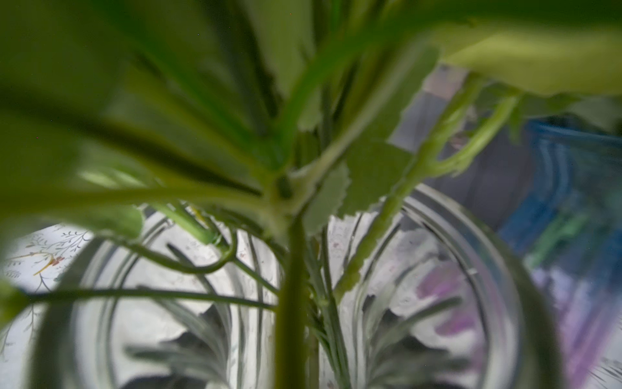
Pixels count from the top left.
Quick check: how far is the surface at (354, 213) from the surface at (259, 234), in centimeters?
Around 4.1 centimeters, point to point.
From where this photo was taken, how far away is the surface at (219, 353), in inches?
Maybe 3.0 inches.
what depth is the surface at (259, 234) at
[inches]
The camera is 3.2 inches from the surface at (259, 234).
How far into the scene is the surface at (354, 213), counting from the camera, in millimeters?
It's roughly 94 millimeters from the lens.
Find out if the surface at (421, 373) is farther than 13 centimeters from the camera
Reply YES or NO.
NO
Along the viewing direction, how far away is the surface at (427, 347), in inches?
Approximately 4.5 inches.
